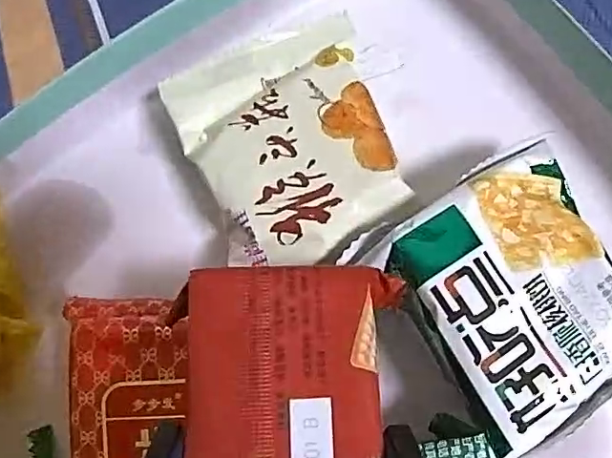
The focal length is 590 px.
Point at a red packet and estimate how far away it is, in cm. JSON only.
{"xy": [286, 425], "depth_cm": 10.9}
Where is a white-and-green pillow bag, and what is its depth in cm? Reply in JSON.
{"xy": [535, 308], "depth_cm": 12.5}
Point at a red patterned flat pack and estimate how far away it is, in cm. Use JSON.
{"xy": [124, 376], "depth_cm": 15.6}
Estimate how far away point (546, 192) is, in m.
0.134
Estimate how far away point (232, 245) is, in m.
0.159
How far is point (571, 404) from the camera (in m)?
0.121
